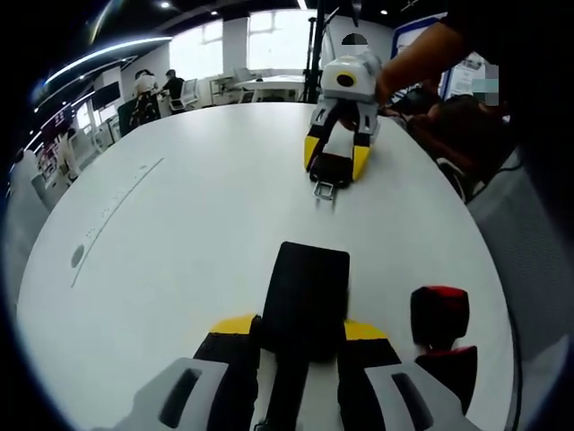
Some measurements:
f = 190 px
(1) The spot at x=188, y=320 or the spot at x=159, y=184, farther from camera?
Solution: spot at x=159, y=184
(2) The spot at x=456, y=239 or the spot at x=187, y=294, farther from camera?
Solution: spot at x=456, y=239
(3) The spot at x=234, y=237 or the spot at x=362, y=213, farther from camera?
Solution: spot at x=362, y=213
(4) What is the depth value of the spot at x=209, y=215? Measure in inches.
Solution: 7.5
